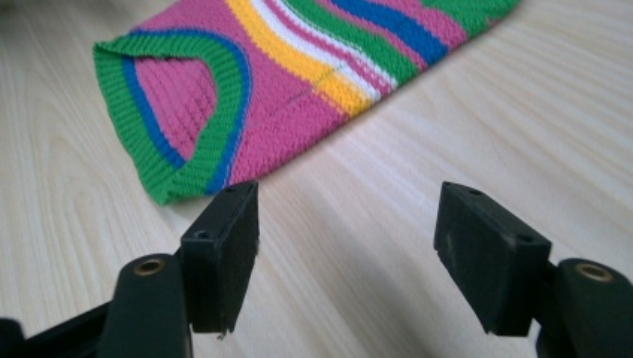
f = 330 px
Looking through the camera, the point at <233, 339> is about 12.8cm away.
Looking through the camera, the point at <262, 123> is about 16.5cm away.
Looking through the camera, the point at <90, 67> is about 22.4cm away.
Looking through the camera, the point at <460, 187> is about 9.1cm away.
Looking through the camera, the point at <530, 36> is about 16.8cm away.
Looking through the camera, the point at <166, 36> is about 21.3cm away.
